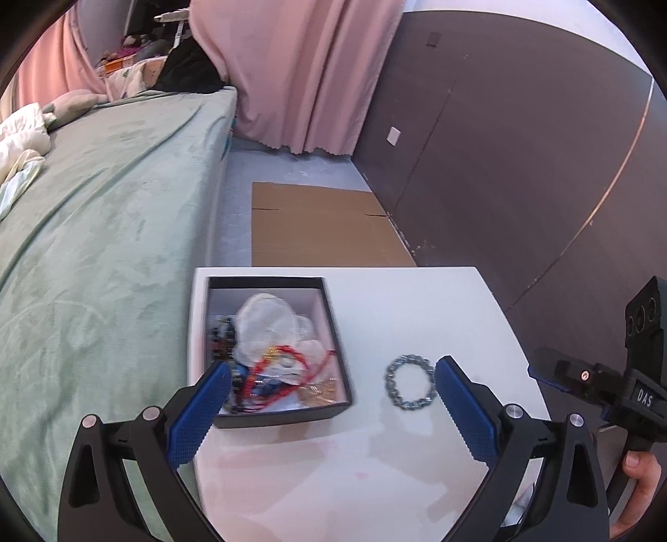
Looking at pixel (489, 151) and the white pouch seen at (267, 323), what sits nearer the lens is the white pouch seen at (267, 323).
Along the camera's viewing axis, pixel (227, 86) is 96 cm out.
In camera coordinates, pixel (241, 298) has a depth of 22 cm.
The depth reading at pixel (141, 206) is 31 cm.
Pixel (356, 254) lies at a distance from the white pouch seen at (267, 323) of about 87 cm.
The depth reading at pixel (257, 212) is 107 cm.
